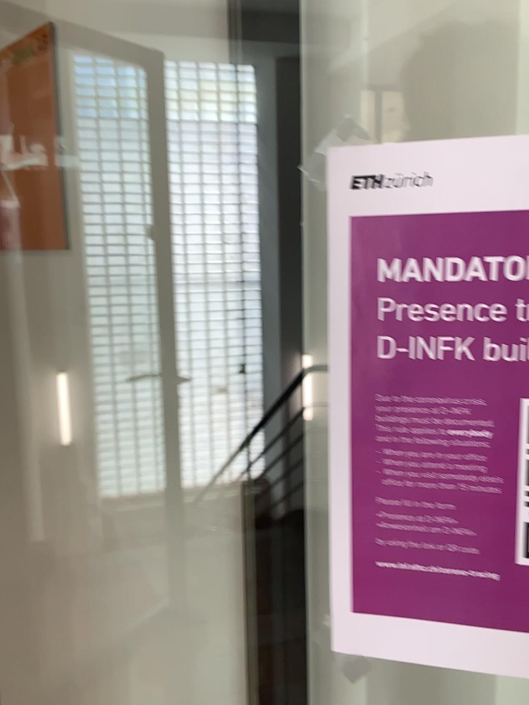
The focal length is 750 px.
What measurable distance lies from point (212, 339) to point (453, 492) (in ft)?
2.34

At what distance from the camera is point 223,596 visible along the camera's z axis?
1172 millimetres

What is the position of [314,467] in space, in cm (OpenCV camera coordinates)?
(6, 14, 91)

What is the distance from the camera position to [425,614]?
0.43 meters

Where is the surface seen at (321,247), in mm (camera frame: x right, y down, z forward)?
(68, -125, 898)

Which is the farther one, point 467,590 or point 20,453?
point 20,453

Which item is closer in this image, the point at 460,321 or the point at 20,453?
the point at 460,321

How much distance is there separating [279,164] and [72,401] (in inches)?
34.4

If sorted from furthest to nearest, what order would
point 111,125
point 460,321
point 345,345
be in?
point 111,125, point 345,345, point 460,321

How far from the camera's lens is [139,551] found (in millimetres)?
1399

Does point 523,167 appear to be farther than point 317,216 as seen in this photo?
No

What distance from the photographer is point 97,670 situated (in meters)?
1.62

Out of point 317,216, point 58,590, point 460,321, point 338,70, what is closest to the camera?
point 460,321

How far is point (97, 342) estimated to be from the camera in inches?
56.7

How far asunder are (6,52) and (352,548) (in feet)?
4.89

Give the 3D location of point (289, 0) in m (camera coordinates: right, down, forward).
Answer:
(0.03, -0.39, 0.84)

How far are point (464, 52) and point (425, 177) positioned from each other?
587 mm

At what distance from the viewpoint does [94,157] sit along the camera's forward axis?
1.36 m

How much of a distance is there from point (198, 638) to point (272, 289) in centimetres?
68

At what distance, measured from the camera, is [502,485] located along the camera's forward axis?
0.41 meters

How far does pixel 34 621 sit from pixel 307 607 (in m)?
1.25

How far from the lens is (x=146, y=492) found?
1.35m

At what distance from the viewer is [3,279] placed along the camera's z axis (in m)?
1.83
